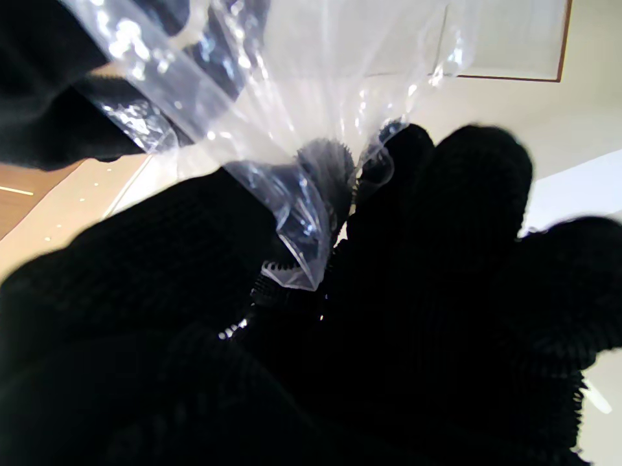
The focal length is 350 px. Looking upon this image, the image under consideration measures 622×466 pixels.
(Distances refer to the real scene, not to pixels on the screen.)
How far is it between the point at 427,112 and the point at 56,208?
60.3 centimetres

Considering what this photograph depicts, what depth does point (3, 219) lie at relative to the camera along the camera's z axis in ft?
2.191

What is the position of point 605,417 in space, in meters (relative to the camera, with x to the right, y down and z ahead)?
(0.236, 0.148, 0.262)

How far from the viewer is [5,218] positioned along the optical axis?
0.667m

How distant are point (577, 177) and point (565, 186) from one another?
0.043 feet

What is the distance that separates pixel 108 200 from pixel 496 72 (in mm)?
543

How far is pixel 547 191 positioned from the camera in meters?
0.313

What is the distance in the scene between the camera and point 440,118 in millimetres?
368

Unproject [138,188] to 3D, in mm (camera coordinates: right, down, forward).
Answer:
(-247, -65, 530)

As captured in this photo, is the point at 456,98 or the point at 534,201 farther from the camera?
the point at 456,98

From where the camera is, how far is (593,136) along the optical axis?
0.306 metres

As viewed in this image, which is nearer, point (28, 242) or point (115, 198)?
point (115, 198)

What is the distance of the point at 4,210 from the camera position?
0.669 metres

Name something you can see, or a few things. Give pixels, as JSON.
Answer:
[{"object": "bag", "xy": [292, 213]}]

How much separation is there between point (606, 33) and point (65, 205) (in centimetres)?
75.0

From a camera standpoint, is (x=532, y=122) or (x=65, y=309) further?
(x=532, y=122)

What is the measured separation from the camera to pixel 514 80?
0.341 meters

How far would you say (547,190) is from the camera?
12.32 inches
